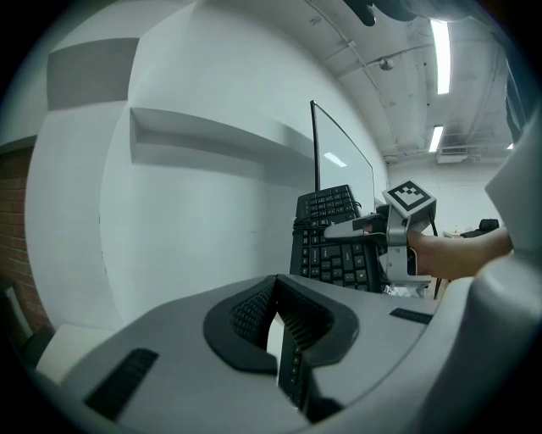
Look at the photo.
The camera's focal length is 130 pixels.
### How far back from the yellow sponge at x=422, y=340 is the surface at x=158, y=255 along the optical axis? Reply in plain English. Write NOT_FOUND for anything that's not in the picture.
NOT_FOUND

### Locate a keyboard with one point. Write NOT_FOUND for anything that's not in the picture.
x=333, y=241

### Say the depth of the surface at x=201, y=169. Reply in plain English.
From the viewpoint of this photo, the surface at x=201, y=169 is 0.498 meters away.

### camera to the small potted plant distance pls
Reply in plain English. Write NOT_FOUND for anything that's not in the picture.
NOT_FOUND

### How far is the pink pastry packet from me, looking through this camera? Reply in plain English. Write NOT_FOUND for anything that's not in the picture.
NOT_FOUND

